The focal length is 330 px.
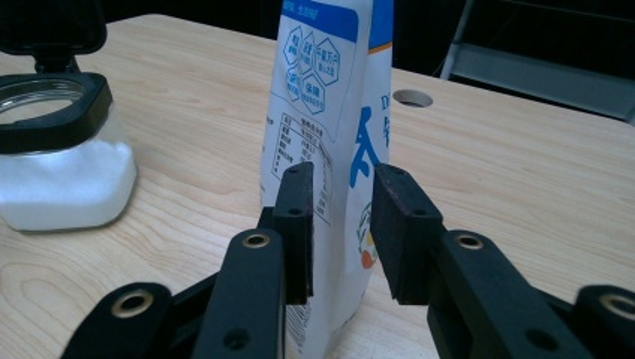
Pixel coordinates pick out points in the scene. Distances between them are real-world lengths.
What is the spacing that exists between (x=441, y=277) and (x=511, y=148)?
0.302 metres

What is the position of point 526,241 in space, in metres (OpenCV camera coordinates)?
(0.149, 0.043, 0.229)

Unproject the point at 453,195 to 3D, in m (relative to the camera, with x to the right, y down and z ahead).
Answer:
(0.111, 0.012, 0.264)

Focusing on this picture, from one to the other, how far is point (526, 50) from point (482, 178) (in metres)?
1.370

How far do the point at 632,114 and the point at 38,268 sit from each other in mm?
1724

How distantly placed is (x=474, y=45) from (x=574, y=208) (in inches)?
54.57

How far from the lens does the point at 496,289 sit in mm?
58

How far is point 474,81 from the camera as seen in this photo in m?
1.497

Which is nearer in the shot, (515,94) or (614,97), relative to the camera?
(614,97)

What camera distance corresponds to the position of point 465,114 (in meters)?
0.373

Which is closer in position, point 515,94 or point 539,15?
point 539,15

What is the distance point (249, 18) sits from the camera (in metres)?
1.391

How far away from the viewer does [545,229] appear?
0.783 ft

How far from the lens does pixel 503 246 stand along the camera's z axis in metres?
0.225

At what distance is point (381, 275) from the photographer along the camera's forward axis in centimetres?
20.2

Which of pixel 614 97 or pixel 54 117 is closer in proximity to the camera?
pixel 54 117

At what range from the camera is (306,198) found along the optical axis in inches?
3.31

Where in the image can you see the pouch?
[330, 141]
